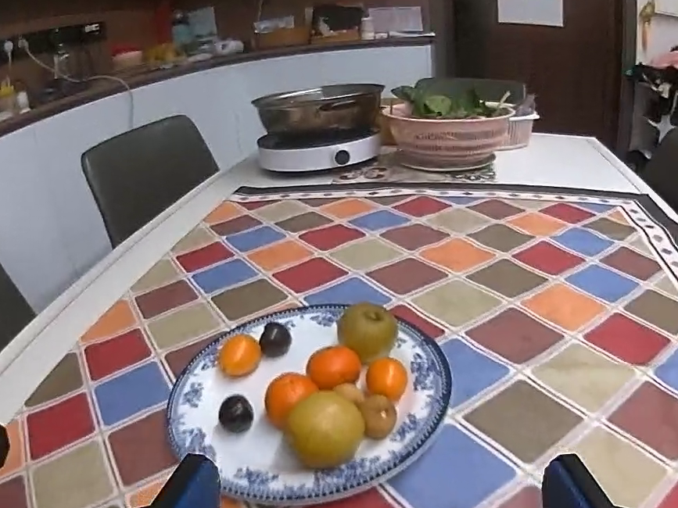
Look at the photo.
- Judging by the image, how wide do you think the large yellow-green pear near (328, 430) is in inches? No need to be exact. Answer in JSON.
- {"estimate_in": 2}
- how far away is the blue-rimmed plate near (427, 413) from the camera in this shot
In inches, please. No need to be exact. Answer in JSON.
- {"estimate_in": 13}
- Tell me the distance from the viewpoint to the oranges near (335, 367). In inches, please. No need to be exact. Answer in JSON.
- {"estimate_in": 14}
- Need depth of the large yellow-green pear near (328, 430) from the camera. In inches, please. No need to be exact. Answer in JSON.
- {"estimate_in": 11}
